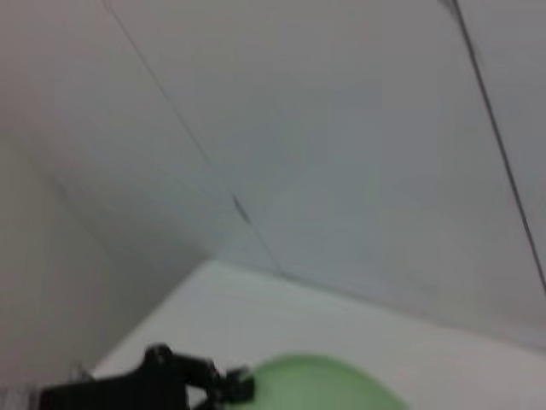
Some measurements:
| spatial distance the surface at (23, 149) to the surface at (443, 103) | 0.990 metres |
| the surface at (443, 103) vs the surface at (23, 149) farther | the surface at (23, 149) |
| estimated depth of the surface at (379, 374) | 0.584 metres |
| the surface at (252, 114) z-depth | 0.533 metres |
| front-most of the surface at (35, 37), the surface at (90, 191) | the surface at (35, 37) |
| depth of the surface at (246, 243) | 0.766 metres |
